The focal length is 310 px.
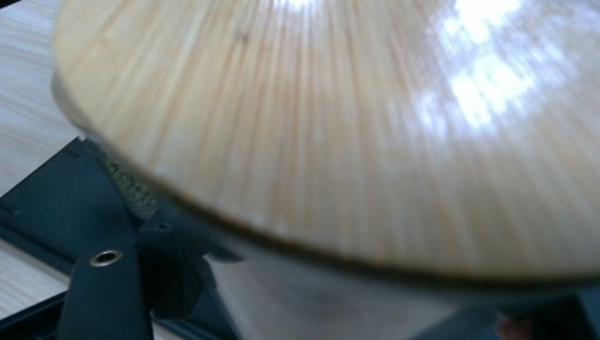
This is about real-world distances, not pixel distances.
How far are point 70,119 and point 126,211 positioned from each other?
10.9 centimetres

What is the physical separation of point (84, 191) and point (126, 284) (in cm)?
16.8

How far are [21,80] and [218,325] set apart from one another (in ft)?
0.884

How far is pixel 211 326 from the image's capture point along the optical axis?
15.3cm

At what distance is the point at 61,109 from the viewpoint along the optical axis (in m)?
0.244

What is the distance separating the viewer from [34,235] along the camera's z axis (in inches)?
6.76

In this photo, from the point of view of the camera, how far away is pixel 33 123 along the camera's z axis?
0.763ft

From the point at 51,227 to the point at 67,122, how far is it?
0.330 feet

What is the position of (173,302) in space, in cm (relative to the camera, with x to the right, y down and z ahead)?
(-3.1, 3.2, 7.4)

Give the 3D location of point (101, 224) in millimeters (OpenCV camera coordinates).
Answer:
(-118, 33, 182)

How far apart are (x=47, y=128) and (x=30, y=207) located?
7.9 centimetres

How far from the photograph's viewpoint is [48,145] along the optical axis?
0.730 ft

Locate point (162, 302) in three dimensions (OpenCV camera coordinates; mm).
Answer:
(-33, 32, 74)

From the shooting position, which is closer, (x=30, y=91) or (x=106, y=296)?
(x=106, y=296)

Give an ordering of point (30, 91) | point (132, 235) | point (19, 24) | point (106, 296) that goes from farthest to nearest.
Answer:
point (19, 24)
point (30, 91)
point (132, 235)
point (106, 296)

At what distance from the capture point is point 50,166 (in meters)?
0.201

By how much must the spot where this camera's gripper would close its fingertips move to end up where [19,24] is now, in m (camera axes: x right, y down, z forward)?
(-0.287, -0.150, 0.192)

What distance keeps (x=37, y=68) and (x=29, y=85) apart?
0.024m

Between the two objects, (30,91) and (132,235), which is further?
(30,91)

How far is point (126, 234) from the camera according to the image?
18.0cm

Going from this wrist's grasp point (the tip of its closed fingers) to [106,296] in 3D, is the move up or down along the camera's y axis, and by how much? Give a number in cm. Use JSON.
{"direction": "down", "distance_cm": 1.7}

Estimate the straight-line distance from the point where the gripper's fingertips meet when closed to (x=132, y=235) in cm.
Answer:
13.1

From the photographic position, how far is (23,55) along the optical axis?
27.8 centimetres

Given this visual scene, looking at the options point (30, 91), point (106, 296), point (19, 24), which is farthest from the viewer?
point (19, 24)

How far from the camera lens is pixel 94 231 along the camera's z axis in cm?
17.9

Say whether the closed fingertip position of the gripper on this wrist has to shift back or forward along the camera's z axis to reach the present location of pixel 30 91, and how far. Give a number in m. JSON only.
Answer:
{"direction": "forward", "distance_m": 0.141}

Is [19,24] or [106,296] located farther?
[19,24]
